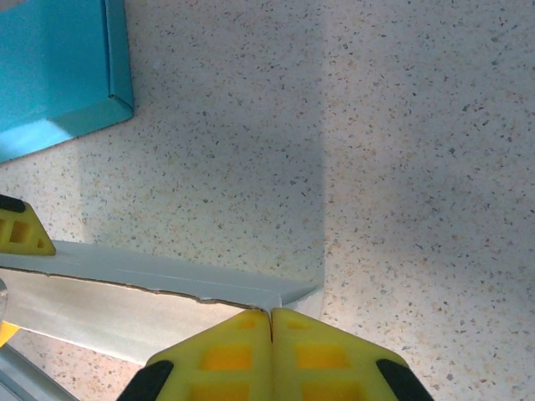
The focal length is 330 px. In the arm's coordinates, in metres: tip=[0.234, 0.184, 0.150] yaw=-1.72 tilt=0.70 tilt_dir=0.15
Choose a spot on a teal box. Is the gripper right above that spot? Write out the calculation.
Teal box: at (65, 81)
Spot straight below the gripper: (321, 292)
Error right in the image ≈ -0.207 m
Error up in the image ≈ 0.176 m
Image right, in the arm's axes = (cos(yaw), sin(yaw)) = (cos(-1.72), sin(-1.72)) = (-0.149, -0.989)
Image up, in the arm's axes = (-sin(yaw), cos(yaw)) = (0.989, -0.149)
Move = error right × image right + error up × image up = -0.207 × (-0.149, -0.989) + 0.176 × (0.989, -0.149) = (0.205, 0.178) m
Target = tip + move = (0.234, 0.184) + (0.205, 0.178) = (0.439, 0.362) m
Length of the move = √(0.205² + 0.178²) = 0.271 m
Lined up (within 0.02 m)? 0.271 ≥ 0.02, so no
